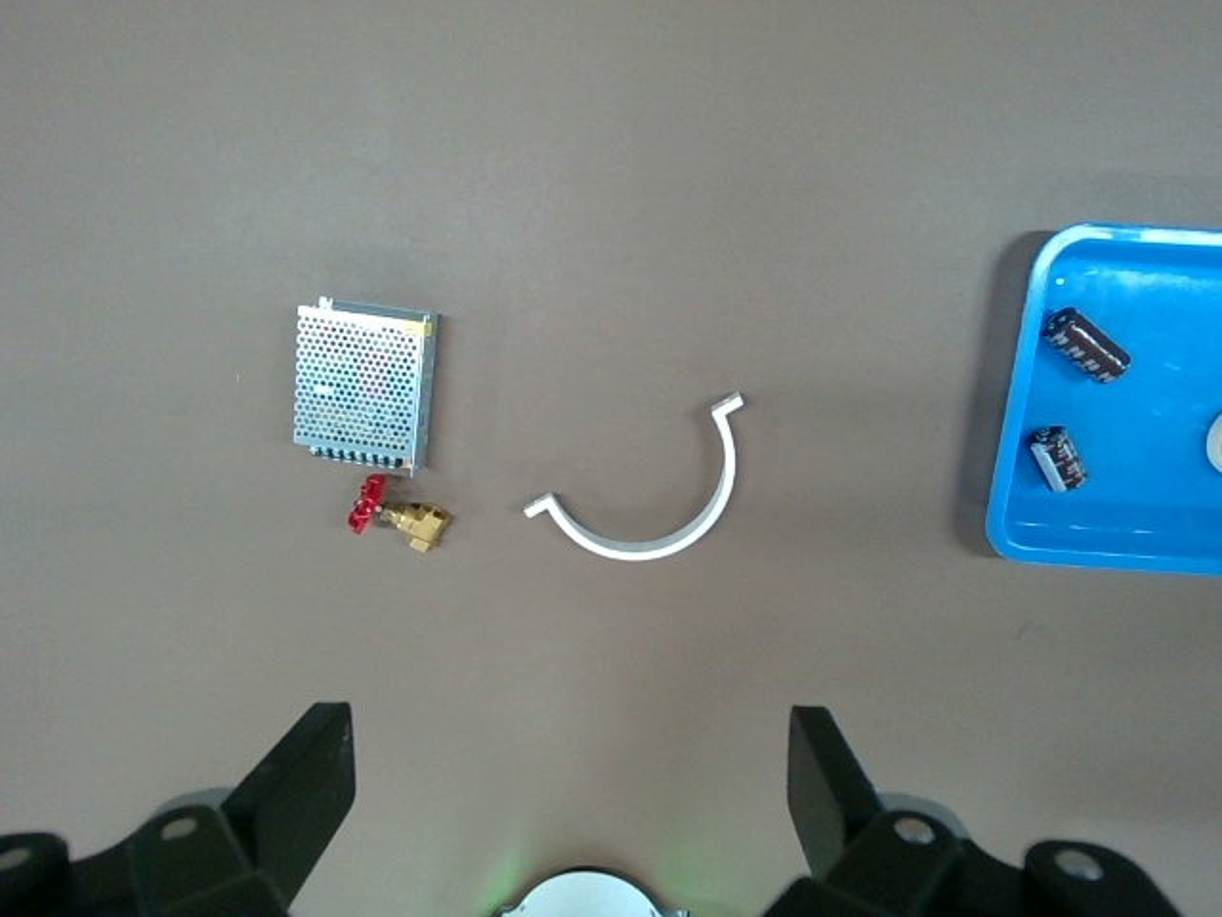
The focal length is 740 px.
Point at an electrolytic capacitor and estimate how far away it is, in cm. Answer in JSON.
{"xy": [1072, 333], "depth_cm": 55.4}
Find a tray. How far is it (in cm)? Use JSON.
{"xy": [1142, 281], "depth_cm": 56.9}
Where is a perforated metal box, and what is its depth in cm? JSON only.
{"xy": [363, 400], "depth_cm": 58.0}
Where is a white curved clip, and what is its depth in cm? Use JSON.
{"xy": [680, 539], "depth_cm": 61.0}
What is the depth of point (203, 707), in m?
0.687
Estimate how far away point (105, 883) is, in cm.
9.9
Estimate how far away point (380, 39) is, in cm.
55.3
